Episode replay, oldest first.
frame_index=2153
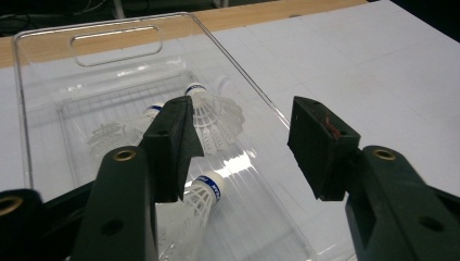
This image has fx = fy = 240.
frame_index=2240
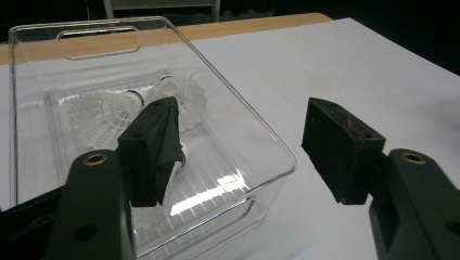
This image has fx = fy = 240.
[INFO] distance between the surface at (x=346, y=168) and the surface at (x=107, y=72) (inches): 13
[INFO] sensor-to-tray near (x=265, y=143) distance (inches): 7
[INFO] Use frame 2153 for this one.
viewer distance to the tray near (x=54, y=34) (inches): 8
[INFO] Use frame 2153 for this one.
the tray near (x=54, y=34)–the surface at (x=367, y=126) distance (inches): 14
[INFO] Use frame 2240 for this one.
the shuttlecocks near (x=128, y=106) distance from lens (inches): 10
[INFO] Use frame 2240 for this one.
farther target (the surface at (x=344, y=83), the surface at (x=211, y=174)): surface at (x=344, y=83)
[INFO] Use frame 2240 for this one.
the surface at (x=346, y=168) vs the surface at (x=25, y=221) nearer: surface at (x=25, y=221)
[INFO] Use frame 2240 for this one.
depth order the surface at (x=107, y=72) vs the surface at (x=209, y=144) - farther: surface at (x=107, y=72)
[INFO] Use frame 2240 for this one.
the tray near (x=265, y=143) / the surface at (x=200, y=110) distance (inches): 4
